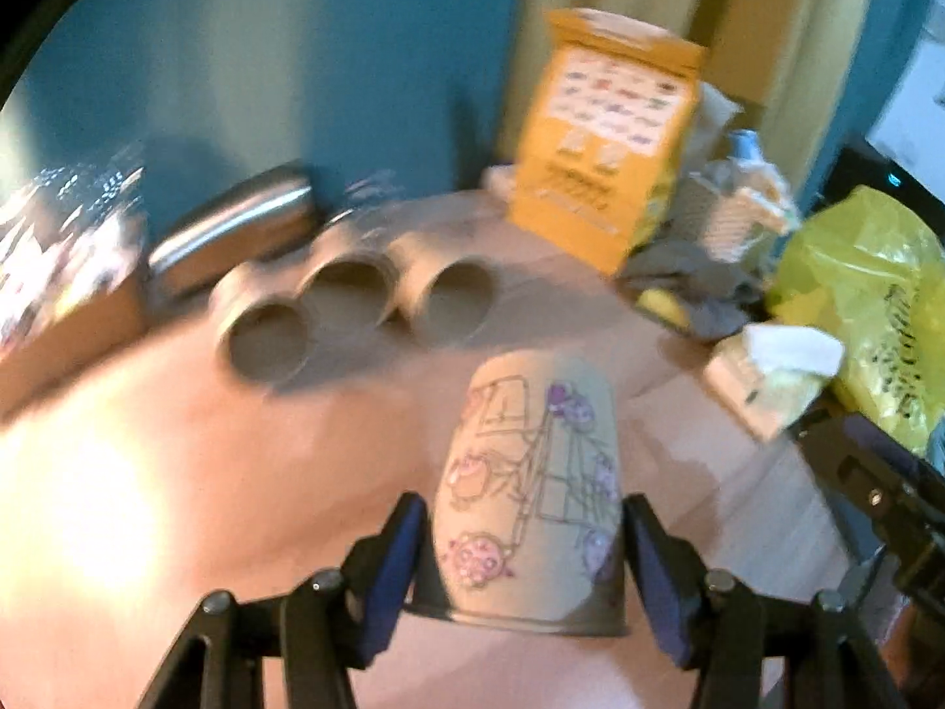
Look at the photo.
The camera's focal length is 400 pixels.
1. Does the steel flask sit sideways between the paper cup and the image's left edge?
yes
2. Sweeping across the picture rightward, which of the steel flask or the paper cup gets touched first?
the steel flask
